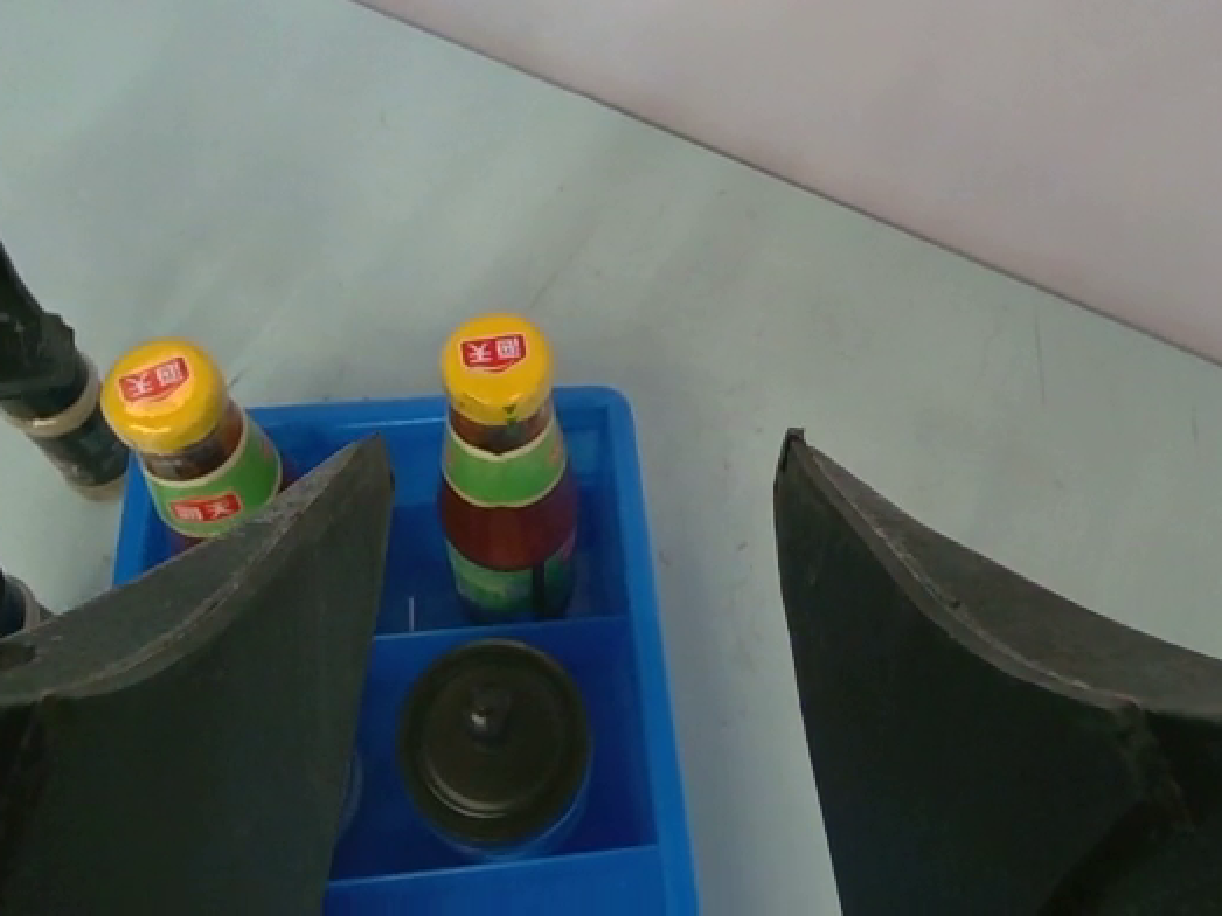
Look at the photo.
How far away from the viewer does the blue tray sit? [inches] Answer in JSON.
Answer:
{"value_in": 14}
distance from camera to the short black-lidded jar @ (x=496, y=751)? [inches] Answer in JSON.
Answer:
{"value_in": 12}
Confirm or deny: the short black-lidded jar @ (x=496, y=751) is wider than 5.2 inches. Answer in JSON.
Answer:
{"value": false}
